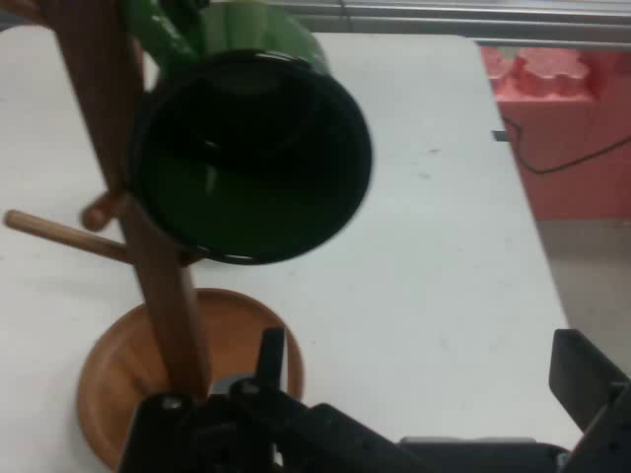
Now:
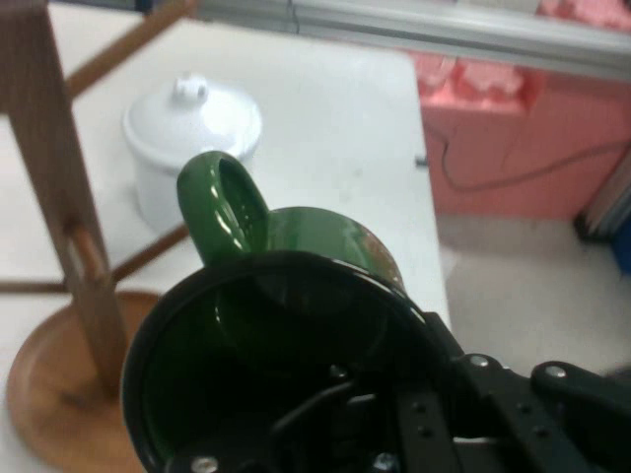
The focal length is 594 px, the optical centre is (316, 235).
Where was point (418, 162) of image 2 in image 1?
[497, 136]
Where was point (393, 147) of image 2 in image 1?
[469, 123]
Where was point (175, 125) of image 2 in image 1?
hidden
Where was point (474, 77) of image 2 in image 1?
[537, 70]
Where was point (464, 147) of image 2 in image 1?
[533, 144]
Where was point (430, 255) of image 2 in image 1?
[524, 223]
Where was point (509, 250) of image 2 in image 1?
[592, 251]
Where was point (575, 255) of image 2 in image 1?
out of view
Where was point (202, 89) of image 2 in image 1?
hidden
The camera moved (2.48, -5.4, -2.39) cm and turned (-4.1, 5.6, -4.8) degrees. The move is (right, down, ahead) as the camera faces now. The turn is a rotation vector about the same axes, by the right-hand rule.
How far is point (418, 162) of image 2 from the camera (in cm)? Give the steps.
Same point in image 1: (497, 136)
Lens distortion: small
Corrected for the turn = (497, 136) rotated by (4.1, -5.6, 4.8) degrees = (446, 108)
Shift in y = 108 - 162 = -54 px
Pixels from centre = 108 - 235 = -127 px
Depth = (focal length · move down - pixels from centre · move ahead) / shift = (594 · (-5.4) - (-127) · (-2.39)) / (-54) = (-3207.6 - 303.53) / (-54) = -3511.13 / (-54) = 65.0 cm
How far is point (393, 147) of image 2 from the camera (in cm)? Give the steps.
Same point in image 1: (469, 123)
Lens distortion: small
Corrected for the turn = (469, 123) rotated by (4.1, -5.6, 4.8) degrees = (421, 92)
Shift in y = 92 - 147 = -55 px
Pixels from centre = 92 - 235 = -143 px
Depth = (focal length · move down - pixels from centre · move ahead) / shift = (594 · (-5.4) - (-143) · (-2.39)) / (-55) = (-3207.6 - 341.77) / (-55) = -3549.37 / (-55) = 64.5 cm
